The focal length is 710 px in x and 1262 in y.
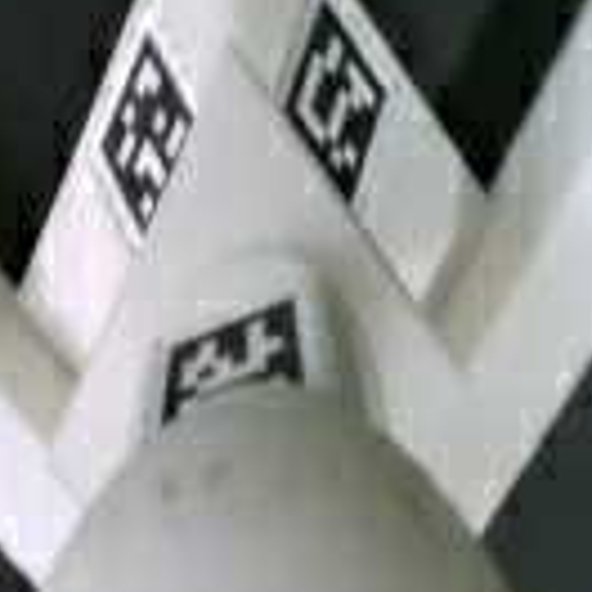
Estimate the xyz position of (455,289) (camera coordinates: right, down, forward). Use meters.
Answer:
(0.040, -0.001, 0.182)

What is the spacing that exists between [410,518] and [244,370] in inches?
1.65

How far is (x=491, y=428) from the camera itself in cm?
16.8

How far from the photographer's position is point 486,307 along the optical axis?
168 mm

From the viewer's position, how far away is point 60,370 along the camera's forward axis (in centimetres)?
17.8

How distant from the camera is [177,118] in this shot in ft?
0.522

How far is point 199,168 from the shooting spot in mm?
118

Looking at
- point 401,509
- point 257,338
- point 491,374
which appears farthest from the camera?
point 491,374

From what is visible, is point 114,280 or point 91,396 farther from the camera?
point 114,280

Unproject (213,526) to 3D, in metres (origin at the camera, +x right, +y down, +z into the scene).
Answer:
(-0.007, 0.011, 0.059)

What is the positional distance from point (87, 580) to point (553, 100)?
0.146m

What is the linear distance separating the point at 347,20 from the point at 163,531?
0.391ft

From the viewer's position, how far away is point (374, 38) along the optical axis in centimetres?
17.0

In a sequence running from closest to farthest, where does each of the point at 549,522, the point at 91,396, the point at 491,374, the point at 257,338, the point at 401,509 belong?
the point at 401,509 → the point at 257,338 → the point at 91,396 → the point at 491,374 → the point at 549,522

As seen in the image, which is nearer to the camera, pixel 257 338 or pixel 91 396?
pixel 257 338

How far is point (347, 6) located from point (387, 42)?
0.056ft

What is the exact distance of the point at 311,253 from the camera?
12.2 cm

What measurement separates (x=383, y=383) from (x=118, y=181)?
7.3 centimetres

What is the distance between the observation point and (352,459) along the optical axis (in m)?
0.065

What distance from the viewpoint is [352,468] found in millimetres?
64

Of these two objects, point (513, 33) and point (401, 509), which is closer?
point (401, 509)

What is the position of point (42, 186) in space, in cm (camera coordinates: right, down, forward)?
(-6.6, -1.6, 18.1)
